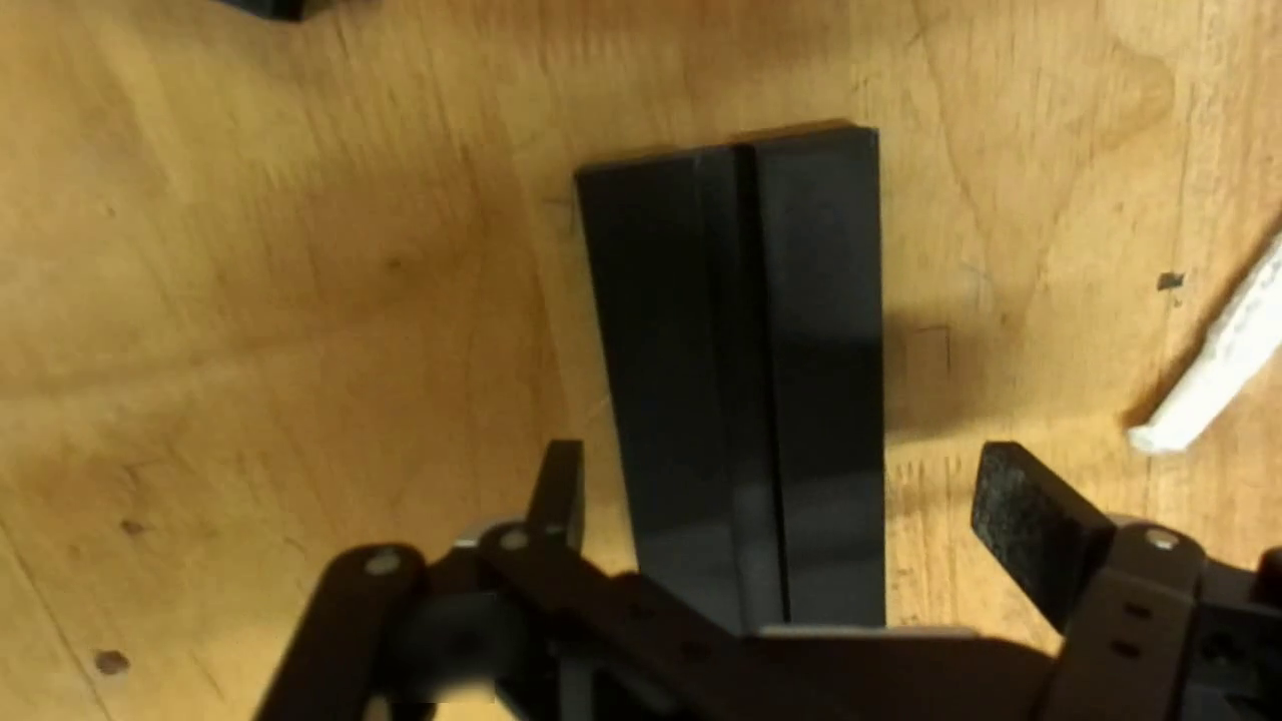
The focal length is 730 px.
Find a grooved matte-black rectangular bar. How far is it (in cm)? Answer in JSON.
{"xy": [816, 166], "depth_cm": 15.6}
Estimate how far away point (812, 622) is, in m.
0.202
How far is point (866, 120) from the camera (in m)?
0.165
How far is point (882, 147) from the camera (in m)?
0.167
